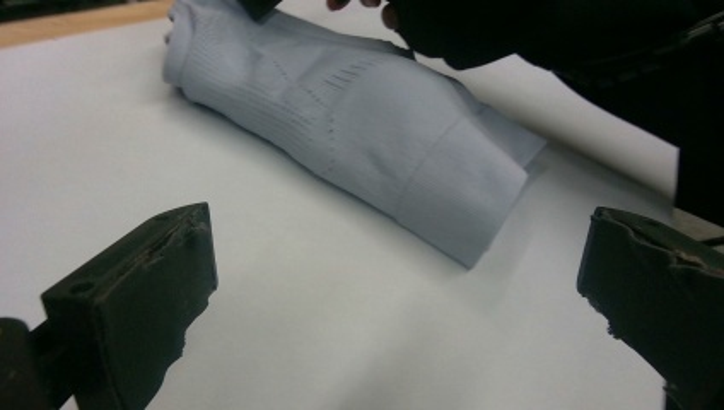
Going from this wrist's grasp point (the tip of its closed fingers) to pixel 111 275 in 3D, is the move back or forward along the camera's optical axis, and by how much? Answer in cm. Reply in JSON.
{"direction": "back", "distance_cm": 5.3}

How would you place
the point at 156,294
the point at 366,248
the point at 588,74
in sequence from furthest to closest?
1. the point at 588,74
2. the point at 366,248
3. the point at 156,294

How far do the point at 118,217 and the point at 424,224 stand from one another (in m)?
0.173

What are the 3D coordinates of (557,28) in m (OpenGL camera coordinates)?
(0.134, 0.122, -0.253)

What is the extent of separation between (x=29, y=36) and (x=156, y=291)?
1.450ft

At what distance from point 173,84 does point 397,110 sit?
175 millimetres

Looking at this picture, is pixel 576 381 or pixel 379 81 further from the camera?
pixel 379 81

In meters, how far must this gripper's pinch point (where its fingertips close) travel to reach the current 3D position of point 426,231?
0.112

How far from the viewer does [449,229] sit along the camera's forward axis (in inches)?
8.45

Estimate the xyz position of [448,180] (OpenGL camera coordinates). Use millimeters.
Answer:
(51, 15, -219)

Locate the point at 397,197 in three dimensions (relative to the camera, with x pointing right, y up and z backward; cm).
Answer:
(2.1, 0.5, -22.3)

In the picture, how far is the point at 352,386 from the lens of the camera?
0.162 metres

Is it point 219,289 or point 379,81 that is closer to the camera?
point 219,289

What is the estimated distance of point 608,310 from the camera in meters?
0.080

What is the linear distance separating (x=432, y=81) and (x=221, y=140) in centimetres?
15.4

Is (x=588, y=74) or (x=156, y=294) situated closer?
(x=156, y=294)

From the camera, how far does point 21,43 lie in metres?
0.346

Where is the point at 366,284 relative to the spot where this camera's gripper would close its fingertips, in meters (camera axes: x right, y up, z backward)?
(-0.007, -0.035, -0.087)

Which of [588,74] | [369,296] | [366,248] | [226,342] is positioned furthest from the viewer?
[588,74]

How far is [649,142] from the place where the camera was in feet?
1.213

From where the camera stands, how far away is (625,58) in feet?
0.845

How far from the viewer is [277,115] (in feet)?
0.814

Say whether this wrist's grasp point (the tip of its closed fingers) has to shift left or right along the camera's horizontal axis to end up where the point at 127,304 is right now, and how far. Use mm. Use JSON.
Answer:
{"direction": "left", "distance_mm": 48}

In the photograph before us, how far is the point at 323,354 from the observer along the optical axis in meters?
0.170

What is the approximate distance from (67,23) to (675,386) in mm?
540

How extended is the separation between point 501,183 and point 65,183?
0.254 m

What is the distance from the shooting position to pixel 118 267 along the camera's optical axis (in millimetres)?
63
